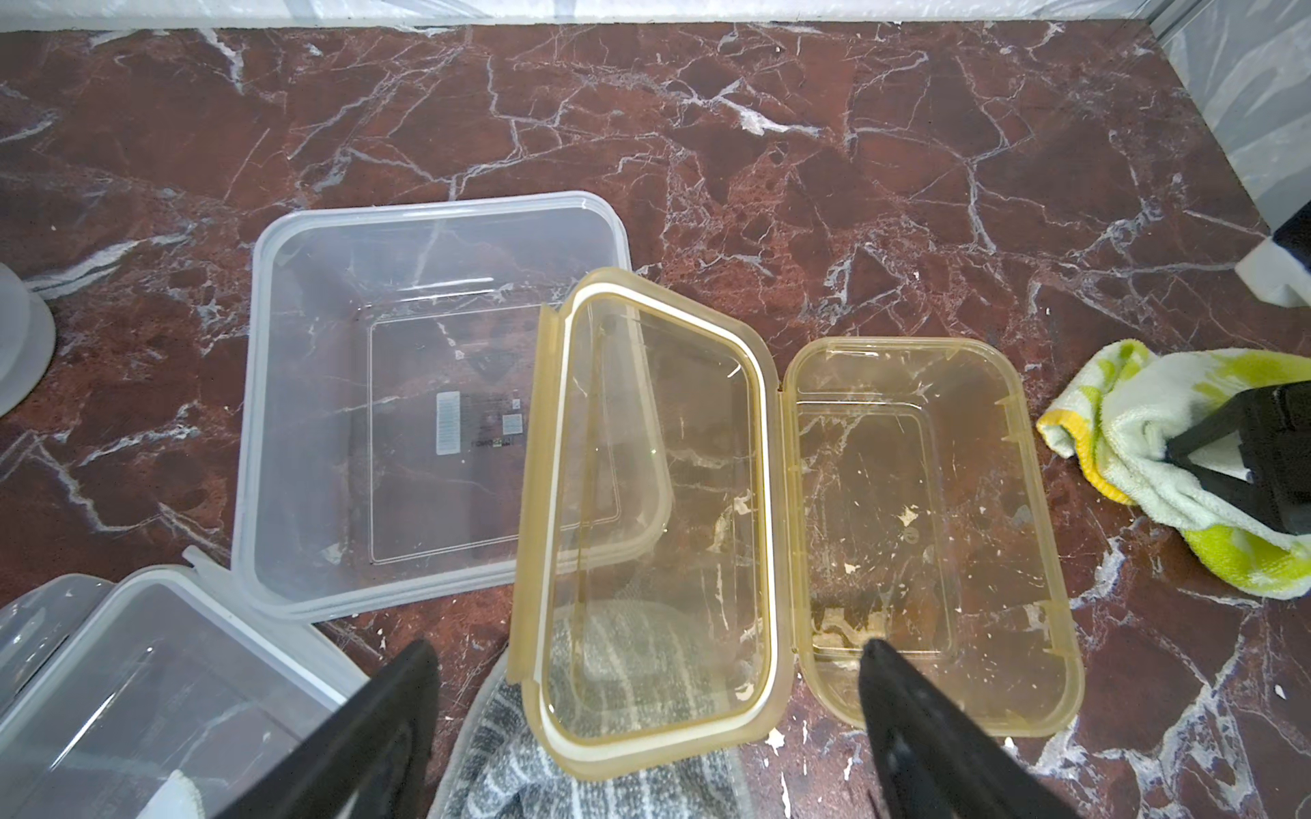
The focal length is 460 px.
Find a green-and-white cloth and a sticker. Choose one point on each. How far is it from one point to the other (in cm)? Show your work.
Green-and-white cloth: at (1135, 396), depth ≈ 28.3 cm
Sticker: at (448, 399), depth ≈ 27.2 cm
Difference across the image ≈ 42.0 cm
Depth difference = 28.3 - 27.2 = 1.1 cm
Straight-line distance = √(difference across the image² + depth difference²) = √(42.0² + 1.1²) = 42.0 cm
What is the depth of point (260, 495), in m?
0.188
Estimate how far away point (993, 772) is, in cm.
6.2
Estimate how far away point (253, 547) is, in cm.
17.9
